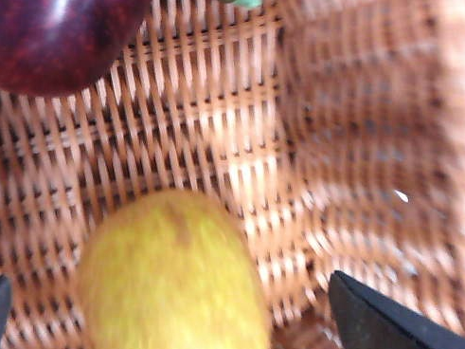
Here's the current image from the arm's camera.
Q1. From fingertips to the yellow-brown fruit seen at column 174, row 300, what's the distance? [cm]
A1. The fingertips are 0.5 cm from the yellow-brown fruit seen at column 174, row 300.

